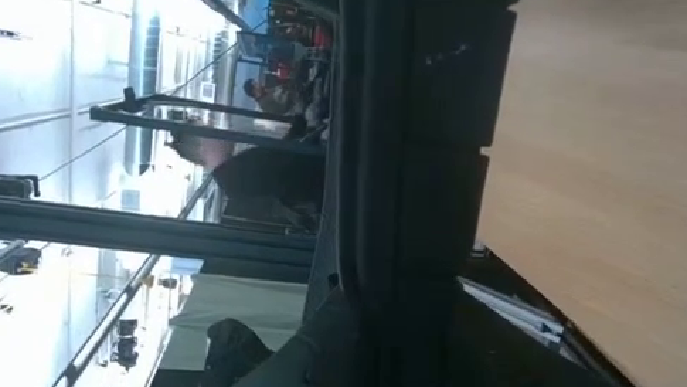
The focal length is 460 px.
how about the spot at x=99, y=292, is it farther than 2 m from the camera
yes
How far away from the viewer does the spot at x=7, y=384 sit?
~2.85 m
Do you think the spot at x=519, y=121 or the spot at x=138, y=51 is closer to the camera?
the spot at x=519, y=121
